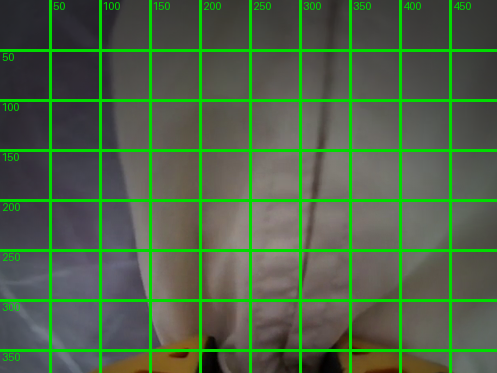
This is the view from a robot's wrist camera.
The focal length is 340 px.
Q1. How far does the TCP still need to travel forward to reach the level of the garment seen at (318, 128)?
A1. The along-axis distance from the fingertips to the garment seen at (318, 128) works out to 0.9 inches.

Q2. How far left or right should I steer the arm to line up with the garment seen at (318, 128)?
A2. To be in line with the garment seen at (318, 128), the fingertips should slide 0.4 inches to the right.

